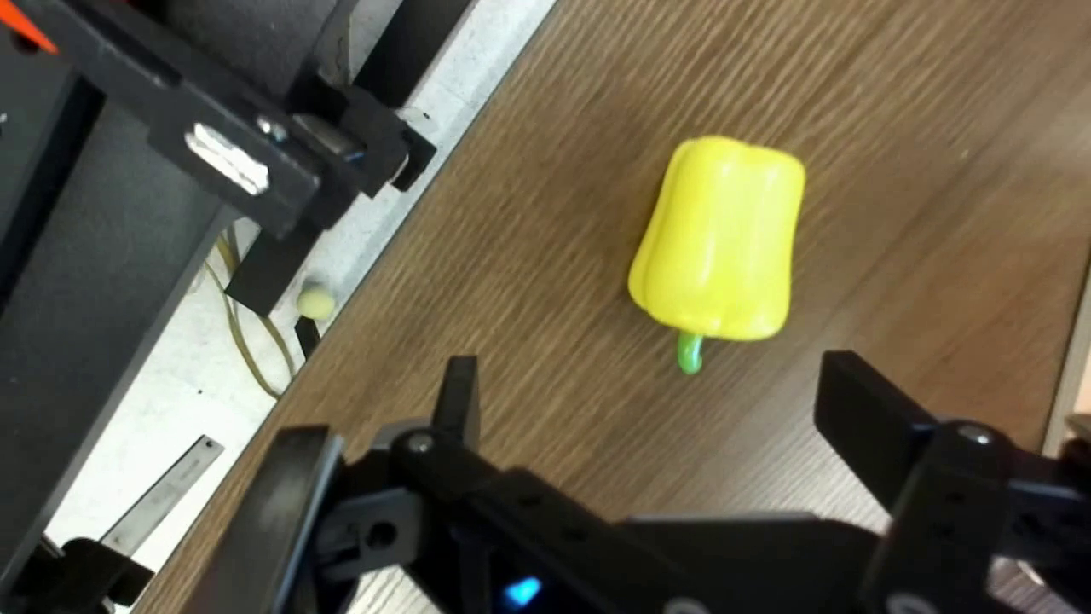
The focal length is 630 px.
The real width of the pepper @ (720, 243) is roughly 5.0 cm.
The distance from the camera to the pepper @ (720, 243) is 19.2 cm.
